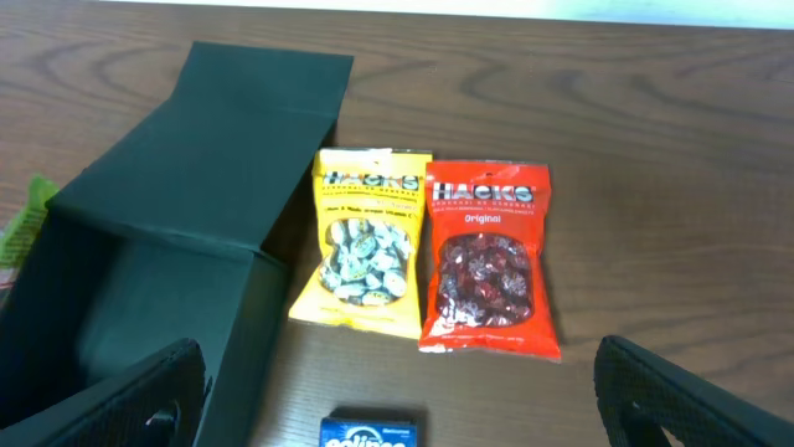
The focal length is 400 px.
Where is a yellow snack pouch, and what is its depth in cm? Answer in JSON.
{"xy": [360, 293], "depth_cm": 34.2}
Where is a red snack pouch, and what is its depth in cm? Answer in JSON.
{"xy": [489, 196], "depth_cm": 35.6}
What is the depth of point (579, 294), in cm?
34.5
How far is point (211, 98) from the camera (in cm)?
44.6
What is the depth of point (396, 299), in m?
0.338
